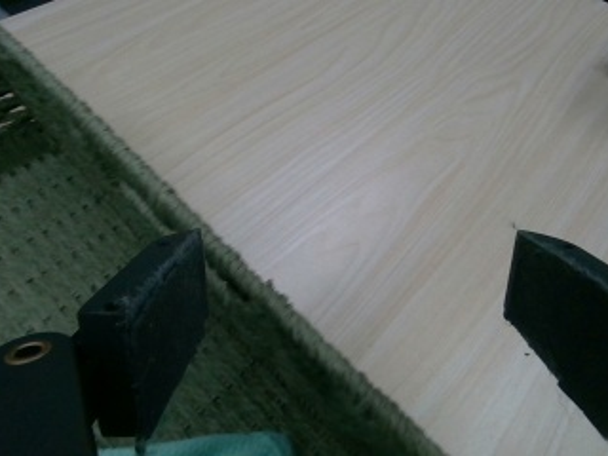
(1) How far does pixel <384, 373> lie from the point of view of this shot, in mm? Return JSON.
Solution: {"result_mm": 227}
(2) How far does pixel <494, 265> lie from the point of view of this shot, in mm? Return JSON.
Solution: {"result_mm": 267}
(3) How far does pixel <287, 325> lie from the point of view of this shot, in mm? Return JSON.
Solution: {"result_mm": 118}
(4) How far does pixel <382, 396> lie from the point of view of this shot, in mm? Return JSON.
Solution: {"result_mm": 109}
(5) How far does pixel <149, 371> lie from the point of view of this shot, in mm? Return JSON.
Solution: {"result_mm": 71}
